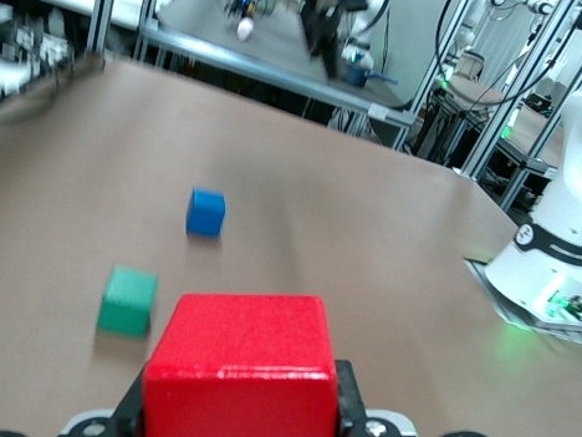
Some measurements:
> Which is the more distant of the point at column 384, row 379 and the red block located at column 236, row 411?
point at column 384, row 379
> From where the camera sits, does the point at column 407, row 369 lie nearer than the point at column 31, row 26? Return a boolean.
true
> distance from camera to the point at column 124, row 186? In cm, please.
79.3
> How far away from the viewer does the point at column 107, row 247 sit? In cm, please.
64.0
> What's the depth of the point at column 3, row 30 in this frame? In cm, please.
113.8
> depth from camera for the point at column 388, row 310
In cm, please.
74.7
